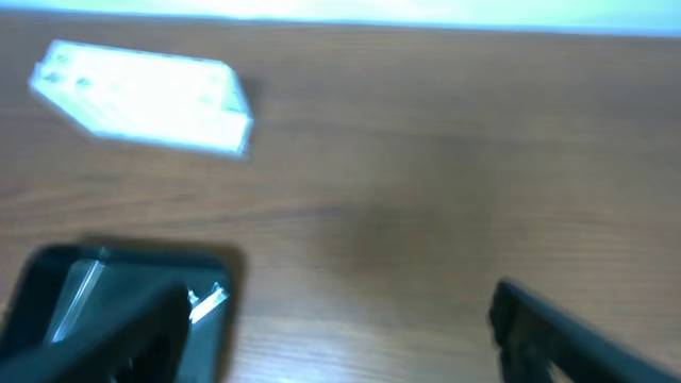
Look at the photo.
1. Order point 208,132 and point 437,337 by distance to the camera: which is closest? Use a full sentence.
Comparing how far point 208,132 and point 437,337 are from the camera, the nearer is point 437,337.
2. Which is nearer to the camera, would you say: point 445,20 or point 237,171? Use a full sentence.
Of point 445,20 and point 237,171, the shallower in depth is point 237,171.
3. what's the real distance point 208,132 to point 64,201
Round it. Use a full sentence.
Point 208,132 and point 64,201 are 18 cm apart.
